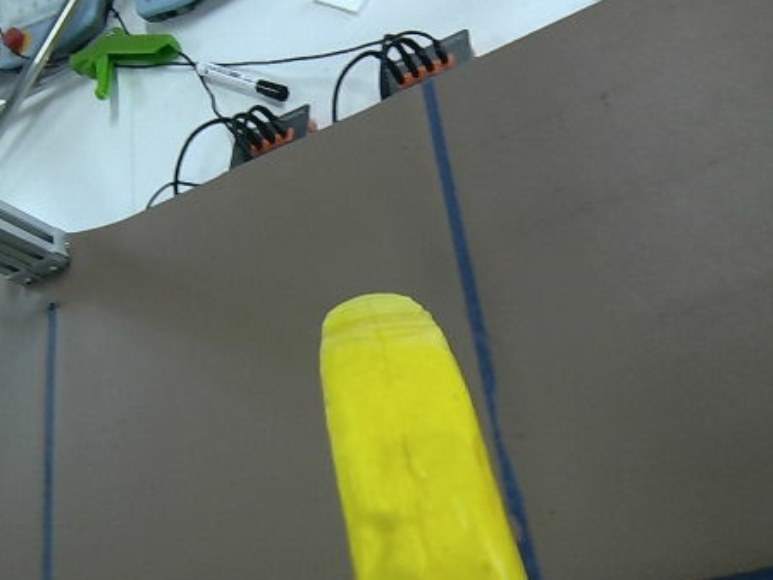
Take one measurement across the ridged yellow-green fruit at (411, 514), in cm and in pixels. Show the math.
Real span ≈ 2.5 cm
Opposite edges: (349, 527), (500, 496)
Span in pixels = √((500 - 349)² + (527 - 496)²) = 154 px
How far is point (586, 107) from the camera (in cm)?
55.5
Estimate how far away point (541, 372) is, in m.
0.51
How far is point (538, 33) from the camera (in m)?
0.60
